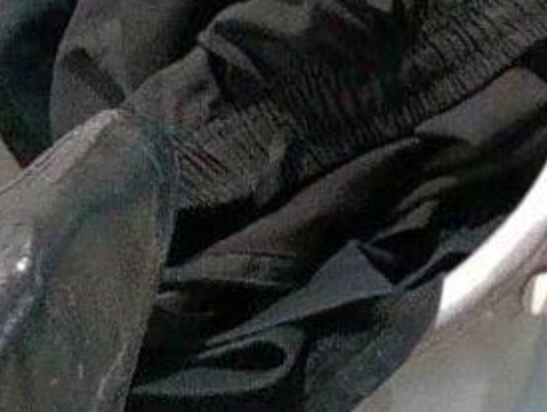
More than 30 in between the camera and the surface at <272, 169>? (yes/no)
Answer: No
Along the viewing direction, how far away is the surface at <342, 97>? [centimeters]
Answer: 31
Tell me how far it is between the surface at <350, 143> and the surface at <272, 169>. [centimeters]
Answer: 3
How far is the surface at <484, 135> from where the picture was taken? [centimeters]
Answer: 31
